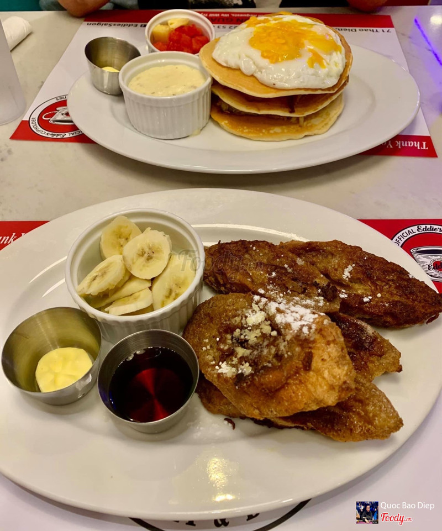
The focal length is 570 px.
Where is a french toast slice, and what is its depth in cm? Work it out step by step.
Location: (271, 355)
Opposite edges: (188, 323), (353, 386)
Size in pixels = √((353 − 188)² + (386 − 323)²) = 177 px
Actual size ≈ 10.5 cm
Depth = focal length × actual size ÷ size in pixels = 570 × 10.5 ÷ 177 = 33.8 cm
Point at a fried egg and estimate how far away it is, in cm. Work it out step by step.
Location: (284, 52)
Opposite edges: (216, 43), (345, 59)
Size in pixels = √((345 − 216)² + (59 − 43)²) = 130 px
Actual size ≈ 11.4 cm
Depth = focal length × actual size ÷ size in pixels = 570 × 11.4 ÷ 130 = 50.0 cm
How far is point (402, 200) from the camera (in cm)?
49.6
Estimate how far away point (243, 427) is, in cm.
35.2
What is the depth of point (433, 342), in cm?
36.8
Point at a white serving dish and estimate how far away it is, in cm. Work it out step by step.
Location: (156, 317)
Opposite edges: (66, 278), (203, 270)
Size in pixels = √((203 − 66)² + (278 − 270)²) = 137 px
Actual size ≈ 9.2 cm
Depth = focal length × actual size ÷ size in pixels = 570 × 9.2 ÷ 137 = 38.3 cm
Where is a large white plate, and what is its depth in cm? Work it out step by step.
Location: (233, 153)
Opposite edges: (92, 139), (415, 111)
Size in pixels = √((415 − 92)² + (139 − 111)²) = 324 px
Actual size ≈ 29.6 cm
Depth = focal length × actual size ÷ size in pixels = 570 × 29.6 ÷ 324 = 52.1 cm
